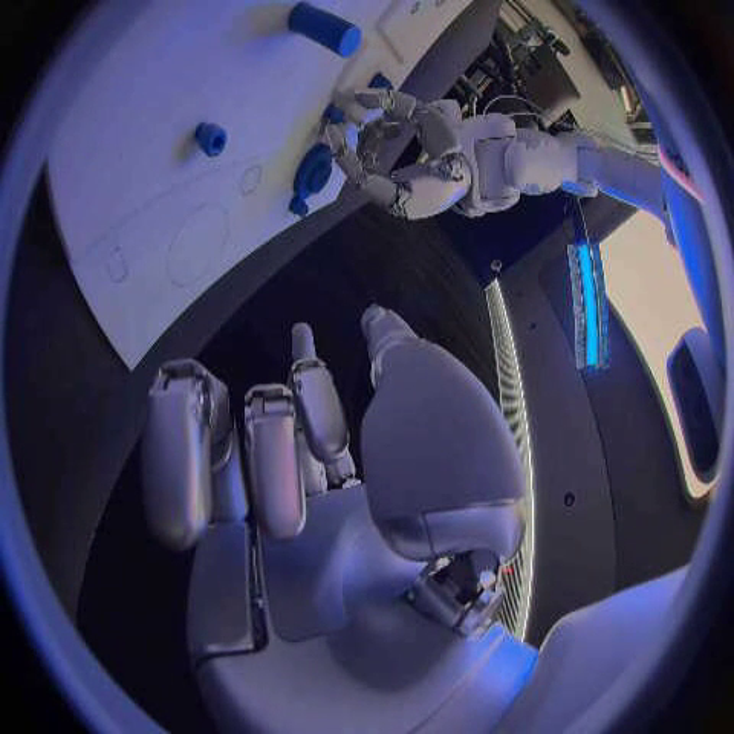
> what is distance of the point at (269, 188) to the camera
Looking through the camera, the point at (269, 188) is about 16.5 centimetres away.
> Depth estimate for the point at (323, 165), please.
The depth of the point at (323, 165) is 19.6 centimetres.
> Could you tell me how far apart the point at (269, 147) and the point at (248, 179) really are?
The vector from the point at (269, 147) to the point at (248, 179) has a length of 2.8 centimetres.
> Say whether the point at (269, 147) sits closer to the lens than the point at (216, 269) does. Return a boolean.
true
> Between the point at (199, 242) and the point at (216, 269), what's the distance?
The point at (216, 269) lies at a distance from the point at (199, 242) of about 4.6 centimetres.
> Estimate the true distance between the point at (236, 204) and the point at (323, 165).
The vector from the point at (236, 204) to the point at (323, 165) has a length of 11.5 centimetres.
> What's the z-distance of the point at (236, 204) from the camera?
The picture puts the point at (236, 204) at a depth of 13.7 centimetres.
